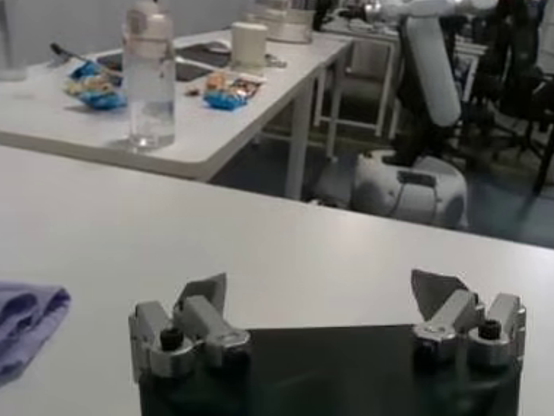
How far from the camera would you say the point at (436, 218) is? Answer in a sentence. The point at (436, 218) lies at roughly 7.2 ft from the camera.
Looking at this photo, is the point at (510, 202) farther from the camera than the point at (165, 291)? yes
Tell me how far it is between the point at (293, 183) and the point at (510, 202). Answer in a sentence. The distance separating the point at (293, 183) and the point at (510, 202) is roughly 5.2 ft.
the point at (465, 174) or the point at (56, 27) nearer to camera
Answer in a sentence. Between the point at (56, 27) and the point at (465, 174), the nearer to the camera turns out to be the point at (56, 27).
